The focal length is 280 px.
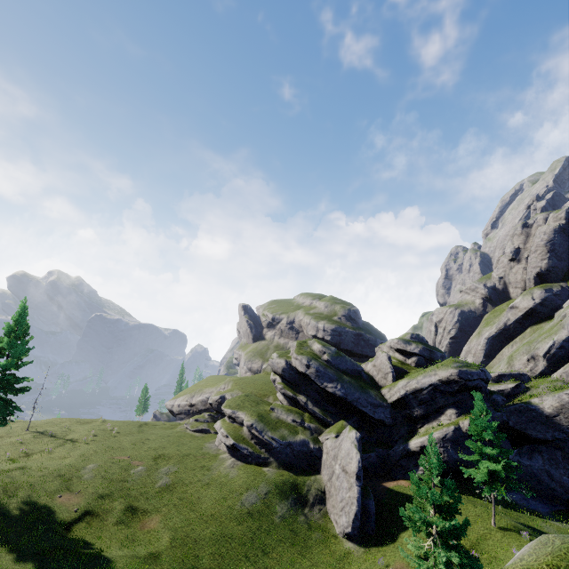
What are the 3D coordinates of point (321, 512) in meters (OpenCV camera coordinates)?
(3.78, 23.37, 29.16)

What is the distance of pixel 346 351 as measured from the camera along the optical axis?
6303cm

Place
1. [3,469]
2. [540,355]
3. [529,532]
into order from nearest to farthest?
[529,532] → [3,469] → [540,355]

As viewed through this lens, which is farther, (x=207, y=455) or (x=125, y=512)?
(x=207, y=455)

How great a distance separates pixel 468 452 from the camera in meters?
30.3

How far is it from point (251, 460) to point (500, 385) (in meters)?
32.9

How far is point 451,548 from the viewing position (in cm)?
1508

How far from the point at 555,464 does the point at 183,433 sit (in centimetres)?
4552

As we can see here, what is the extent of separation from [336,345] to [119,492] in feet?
147

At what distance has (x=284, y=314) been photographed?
2970 inches

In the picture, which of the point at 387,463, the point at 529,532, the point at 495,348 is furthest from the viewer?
the point at 495,348

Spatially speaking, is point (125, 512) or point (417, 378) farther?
point (417, 378)

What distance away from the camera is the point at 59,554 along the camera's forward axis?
62.0 feet

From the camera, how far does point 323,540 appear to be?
25.7 meters

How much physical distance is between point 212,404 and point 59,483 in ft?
77.5

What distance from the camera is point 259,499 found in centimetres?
2850

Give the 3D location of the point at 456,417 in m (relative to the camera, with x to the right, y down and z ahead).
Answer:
(19.06, 14.72, 31.52)

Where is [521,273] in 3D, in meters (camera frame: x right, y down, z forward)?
(56.27, -2.64, 67.56)

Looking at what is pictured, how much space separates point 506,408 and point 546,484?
24.8ft

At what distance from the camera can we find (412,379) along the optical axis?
35.1 meters

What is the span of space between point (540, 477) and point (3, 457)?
5779 cm

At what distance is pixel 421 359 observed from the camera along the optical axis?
141ft

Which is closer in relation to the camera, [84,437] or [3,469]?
[3,469]
